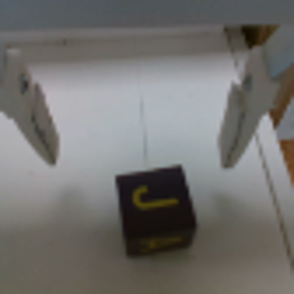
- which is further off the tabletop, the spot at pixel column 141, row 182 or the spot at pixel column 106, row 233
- the spot at pixel column 141, row 182
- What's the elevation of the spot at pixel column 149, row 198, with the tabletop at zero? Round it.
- approximately 3 cm
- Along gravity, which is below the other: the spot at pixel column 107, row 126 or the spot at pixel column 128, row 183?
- the spot at pixel column 107, row 126
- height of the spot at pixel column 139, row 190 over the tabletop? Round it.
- approximately 3 cm
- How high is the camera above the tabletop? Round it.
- approximately 20 cm
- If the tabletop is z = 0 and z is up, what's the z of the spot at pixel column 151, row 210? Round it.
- approximately 3 cm
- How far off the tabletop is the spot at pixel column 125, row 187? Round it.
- approximately 3 cm
